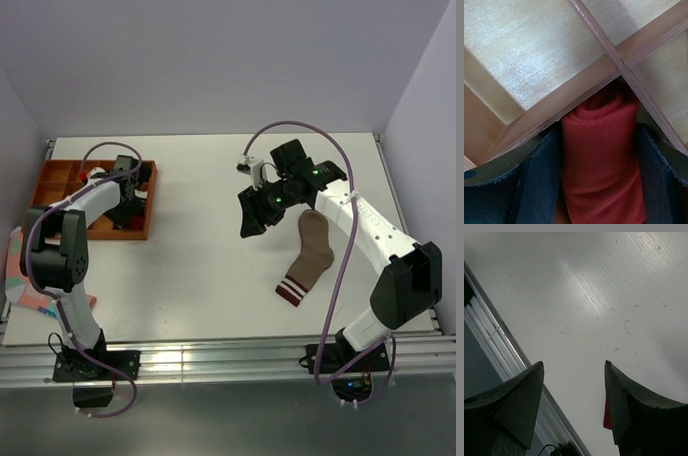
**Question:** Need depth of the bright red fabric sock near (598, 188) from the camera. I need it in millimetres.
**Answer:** 135 millimeters

